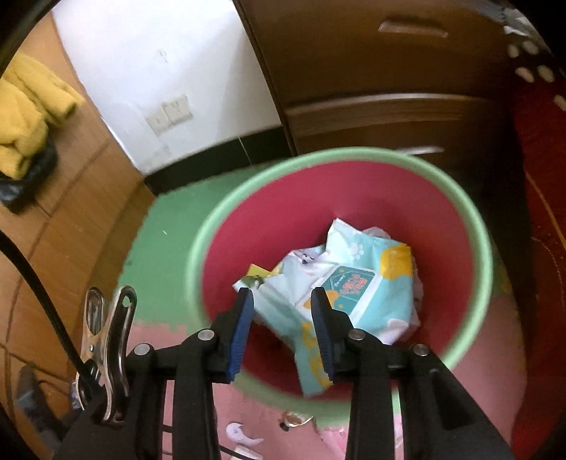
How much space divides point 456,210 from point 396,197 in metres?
0.080

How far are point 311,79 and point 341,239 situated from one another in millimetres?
197

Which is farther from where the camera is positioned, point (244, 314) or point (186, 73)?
point (186, 73)

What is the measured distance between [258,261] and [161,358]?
190 millimetres

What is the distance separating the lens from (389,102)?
221mm

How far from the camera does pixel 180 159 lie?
0.701 metres

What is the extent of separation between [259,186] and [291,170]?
0.126 feet

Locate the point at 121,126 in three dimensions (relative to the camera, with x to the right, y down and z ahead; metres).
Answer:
(-0.600, -0.409, 0.564)

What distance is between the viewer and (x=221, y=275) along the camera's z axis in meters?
0.197

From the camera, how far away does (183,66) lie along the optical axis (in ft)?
1.440

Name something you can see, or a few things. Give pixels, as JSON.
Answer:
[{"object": "light blue wipes pack", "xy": [354, 280]}]

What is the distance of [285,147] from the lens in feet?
2.190

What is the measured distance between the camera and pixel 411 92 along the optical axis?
0.204 meters

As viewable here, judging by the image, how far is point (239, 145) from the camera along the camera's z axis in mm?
666

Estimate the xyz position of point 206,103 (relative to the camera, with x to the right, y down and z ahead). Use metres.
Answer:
(-0.234, -0.405, 0.544)

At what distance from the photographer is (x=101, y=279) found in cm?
51.7

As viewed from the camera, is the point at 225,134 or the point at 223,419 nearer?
the point at 223,419
